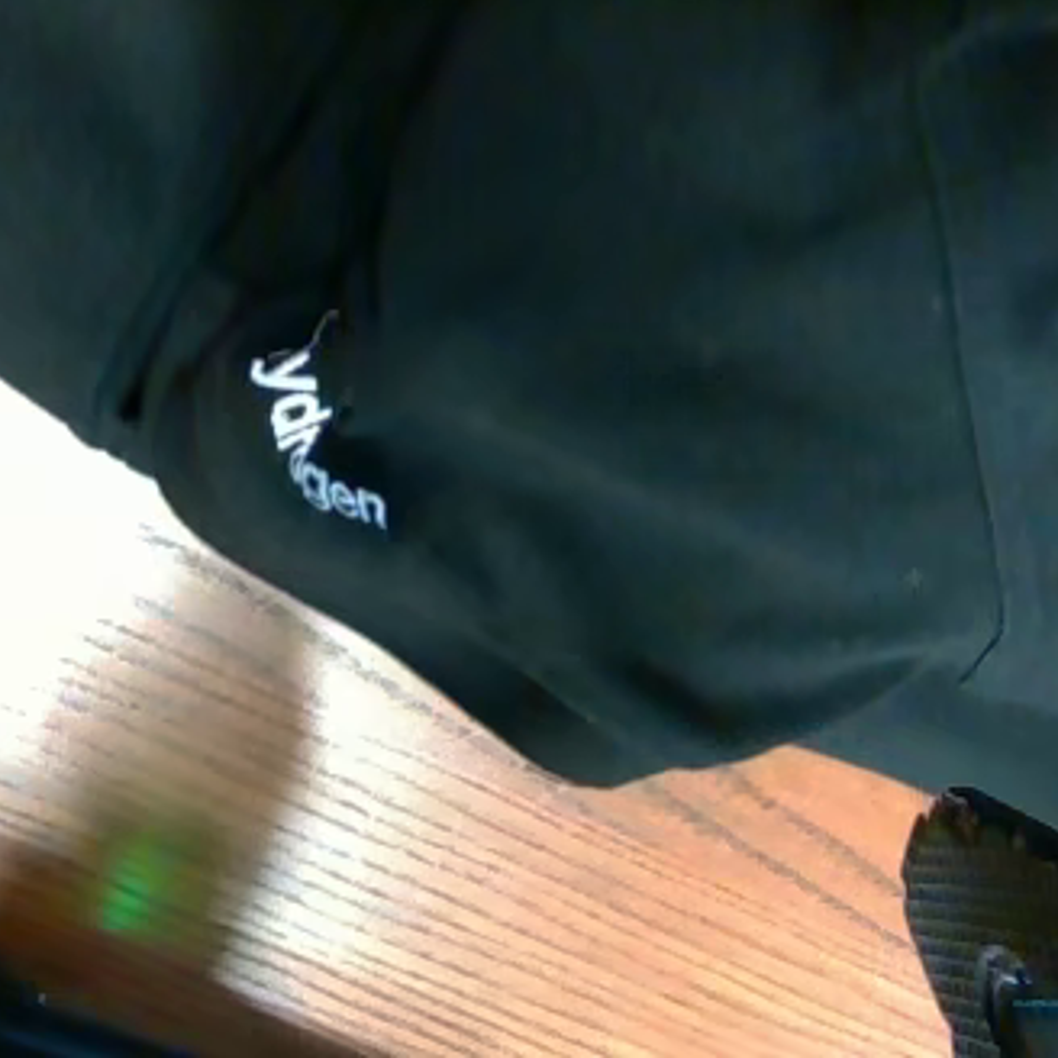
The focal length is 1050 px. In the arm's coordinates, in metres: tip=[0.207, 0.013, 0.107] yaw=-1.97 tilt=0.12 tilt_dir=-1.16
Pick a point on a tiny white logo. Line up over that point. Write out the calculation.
Tiny white logo: at (282, 379)
Spot straight below the gripper: (359, 443)
Offset right in the picture ≈ -0.014 m
Offset up in the picture ≈ 0.013 m
Picture right, in the arm's axes = (cos(yaw), sin(yaw)) = (cos(-1.97), sin(-1.97)) = (-0.389, -0.921)
Picture up, in the arm's axes = (-sin(yaw), cos(yaw)) = (0.921, -0.389)
Move = offset right × picture right + offset up × picture up = -0.014 × (-0.389, -0.921) + 0.013 × (0.921, -0.389) = (0.017, 0.008) m
Target = tip + move = (0.207, 0.013) + (0.017, 0.008) = (0.224, 0.021) m
Length of the move = √(0.017² + 0.008²) = 0.019 m
Already lined up (within 0.02 m)? 0.019 < 0.02, so yes
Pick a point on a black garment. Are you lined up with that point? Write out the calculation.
Black garment: at (846, 414)
Spot straight below the gripper: (359, 443)
Offset right in the picture ≈ 0.094 m
Offset up in the picture ≈ 0.005 m
Picture right, in the arm's axes = (cos(yaw), sin(yaw)) = (cos(-1.97), sin(-1.97)) = (-0.389, -0.921)
Picture up, in the arm's axes = (-sin(yaw), cos(yaw)) = (0.921, -0.389)
Move = offset right × picture right + offset up × picture up = 0.094 × (-0.389, -0.921) + 0.005 × (0.921, -0.389) = (-0.032, -0.089) m
Target = tip + move = (0.207, 0.013) + (-0.032, -0.089) = (0.175, -0.076) m
Length of the move = √((-0.032)² + (-0.089)²) = 0.095 m
Lined up (within 0.02 m)? 0.095 ≥ 0.02, so no
